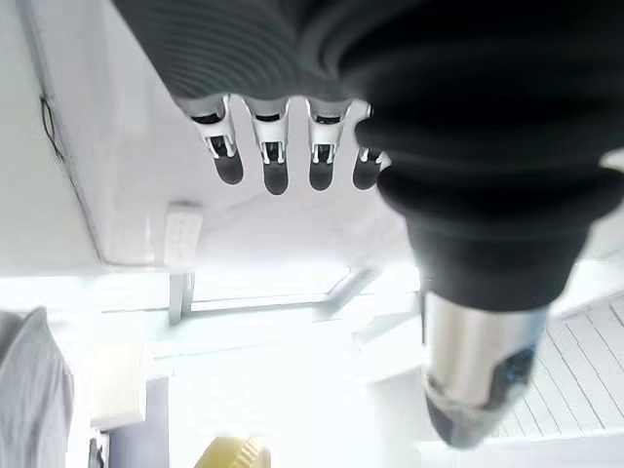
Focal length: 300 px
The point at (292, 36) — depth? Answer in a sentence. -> The camera is separated from the point at (292, 36) by 6.3 cm.
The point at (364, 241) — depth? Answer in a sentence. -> The camera is separated from the point at (364, 241) by 98.5 cm.
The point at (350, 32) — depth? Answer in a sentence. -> The camera is separated from the point at (350, 32) by 5.4 cm.
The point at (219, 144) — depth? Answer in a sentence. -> The camera is separated from the point at (219, 144) by 15.1 cm.
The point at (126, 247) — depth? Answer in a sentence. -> The camera is separated from the point at (126, 247) by 66.4 cm.
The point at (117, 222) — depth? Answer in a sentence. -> The camera is separated from the point at (117, 222) by 61.0 cm.
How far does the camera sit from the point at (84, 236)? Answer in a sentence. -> Looking through the camera, the point at (84, 236) is about 60.5 cm away.
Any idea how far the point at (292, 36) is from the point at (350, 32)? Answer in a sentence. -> A straight line from the point at (292, 36) to the point at (350, 32) would be 1.5 cm long.
